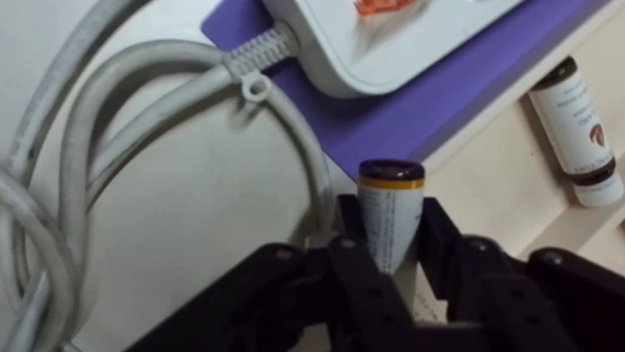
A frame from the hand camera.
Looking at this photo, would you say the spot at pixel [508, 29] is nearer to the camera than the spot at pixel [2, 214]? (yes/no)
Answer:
No
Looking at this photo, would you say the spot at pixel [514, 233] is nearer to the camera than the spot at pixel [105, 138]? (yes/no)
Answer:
No
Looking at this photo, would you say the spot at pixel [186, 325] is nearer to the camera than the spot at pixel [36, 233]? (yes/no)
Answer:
Yes
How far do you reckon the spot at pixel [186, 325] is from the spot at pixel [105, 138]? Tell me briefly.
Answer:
Close to 12.0 centimetres.
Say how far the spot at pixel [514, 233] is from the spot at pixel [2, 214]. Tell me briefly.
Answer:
Roughly 24.2 centimetres.
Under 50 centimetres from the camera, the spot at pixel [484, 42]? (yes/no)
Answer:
Yes
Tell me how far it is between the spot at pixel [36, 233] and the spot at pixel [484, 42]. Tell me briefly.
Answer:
They're about 21.4 centimetres apart.
